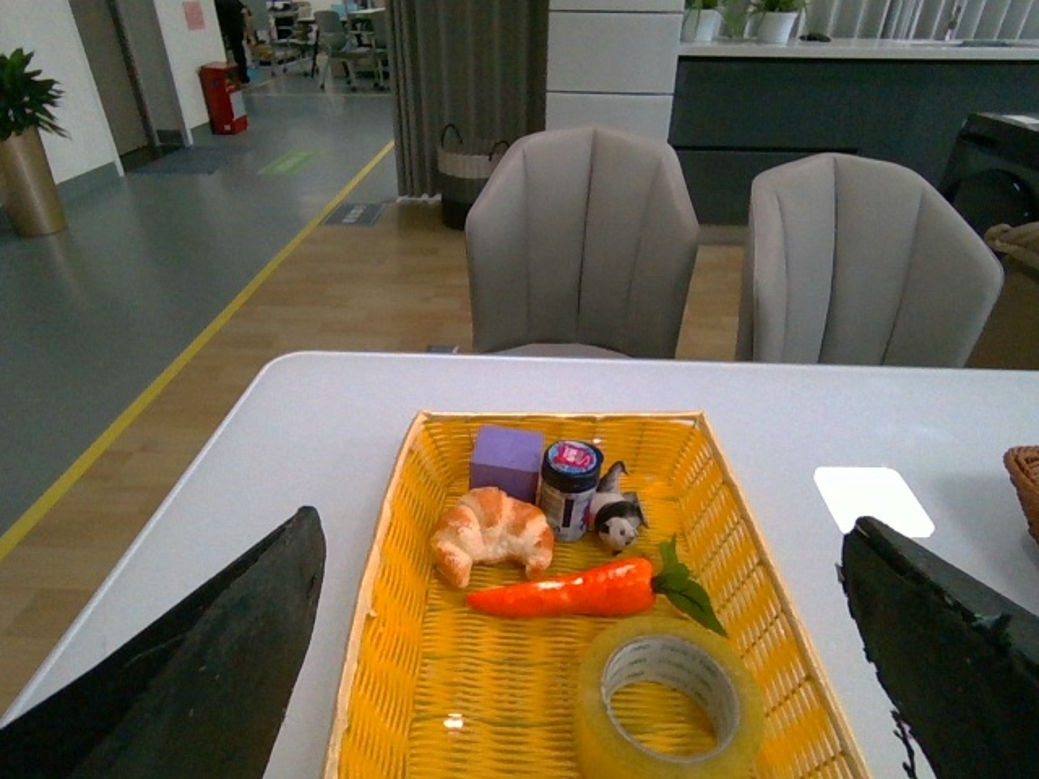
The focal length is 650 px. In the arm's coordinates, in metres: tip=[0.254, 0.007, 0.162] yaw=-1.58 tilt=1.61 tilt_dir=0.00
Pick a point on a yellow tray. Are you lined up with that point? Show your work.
Yellow tray: at (392, 651)
Spot straight below the gripper: below the image
Offset right in the image ≈ -0.084 m
Offset up in the image ≈ 0.212 m
Image right, in the arm's axes = (cos(yaw), sin(yaw)) = (cos(-1.58), sin(-1.58)) = (-0.009, -1.000)
Image up, in the arm's axes = (-sin(yaw), cos(yaw)) = (1.000, -0.009)
Move = offset right * image right + offset up * image up = -0.084 * (-0.009, -1.000) + 0.212 * (1.000, -0.009) = (0.213, 0.082) m
Goal = tip + move = (0.254, 0.007) + (0.213, 0.082) = (0.467, 0.089) m
Length of the move = sqrt(0.213^2 + 0.082^2) = 0.228 m
Lined up (within 0.02 m)? 0.228 >= 0.02, so no
